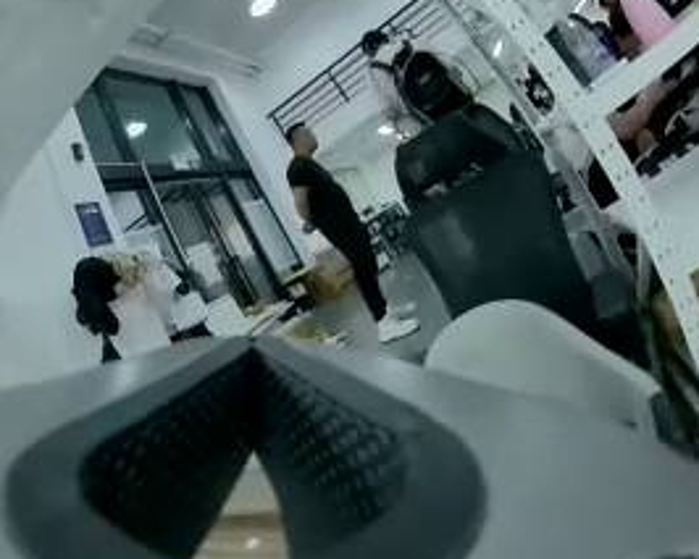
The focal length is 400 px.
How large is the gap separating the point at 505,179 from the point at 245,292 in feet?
14.032

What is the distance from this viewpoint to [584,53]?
749mm

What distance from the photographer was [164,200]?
170.84 inches

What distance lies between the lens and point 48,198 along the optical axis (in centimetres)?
270.5

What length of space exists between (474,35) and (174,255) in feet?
12.785

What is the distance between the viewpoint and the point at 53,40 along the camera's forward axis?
1535mm

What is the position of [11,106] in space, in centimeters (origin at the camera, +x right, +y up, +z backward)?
(-219.5, 99.8, -181.0)

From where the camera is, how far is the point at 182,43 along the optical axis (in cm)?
483.0

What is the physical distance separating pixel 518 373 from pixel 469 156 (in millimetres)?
663

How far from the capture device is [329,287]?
542.8 centimetres

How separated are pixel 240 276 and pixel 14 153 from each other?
3195 millimetres

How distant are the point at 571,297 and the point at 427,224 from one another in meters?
0.473

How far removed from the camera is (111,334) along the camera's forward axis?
8.972ft

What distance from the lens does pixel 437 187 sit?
1300 mm

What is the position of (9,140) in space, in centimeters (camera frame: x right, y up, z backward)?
(-234.5, 81.5, -198.8)

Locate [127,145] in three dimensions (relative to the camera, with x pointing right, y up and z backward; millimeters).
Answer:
(-2644, 1494, -4049)

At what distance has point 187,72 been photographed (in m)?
5.250

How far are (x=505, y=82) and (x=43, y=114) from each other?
8.470 feet
